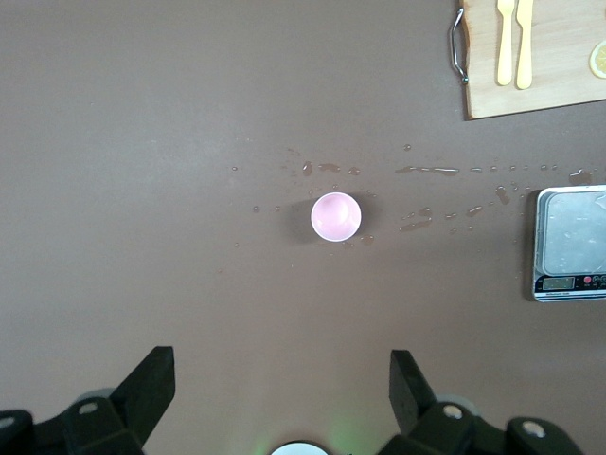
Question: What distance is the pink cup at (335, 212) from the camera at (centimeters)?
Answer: 59.0 cm

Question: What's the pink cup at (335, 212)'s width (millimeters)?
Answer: 78 mm

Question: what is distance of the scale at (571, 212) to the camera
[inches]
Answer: 23.9 in

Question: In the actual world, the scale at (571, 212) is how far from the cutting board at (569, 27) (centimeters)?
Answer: 29.6 cm

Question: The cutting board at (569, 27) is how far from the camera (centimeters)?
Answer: 58.3 cm

